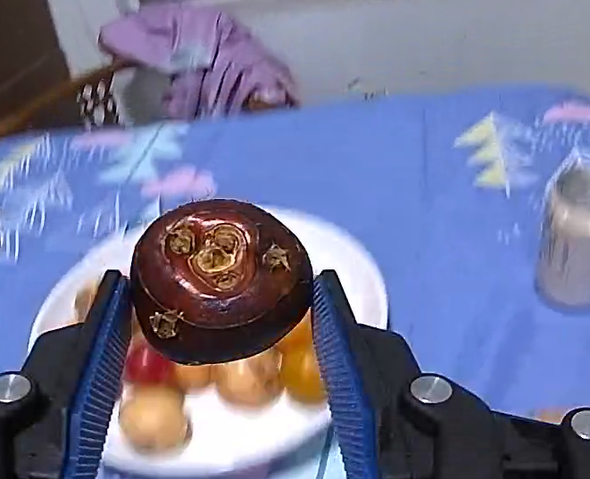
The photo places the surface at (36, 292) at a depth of 46.8 centimeters.
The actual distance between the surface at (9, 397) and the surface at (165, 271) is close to 5.2 centimeters.
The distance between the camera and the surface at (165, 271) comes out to 11.8 centimeters.
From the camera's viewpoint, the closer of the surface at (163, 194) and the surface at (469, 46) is the surface at (163, 194).
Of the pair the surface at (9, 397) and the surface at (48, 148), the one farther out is the surface at (48, 148).
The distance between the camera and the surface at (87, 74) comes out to 121.3 centimeters.
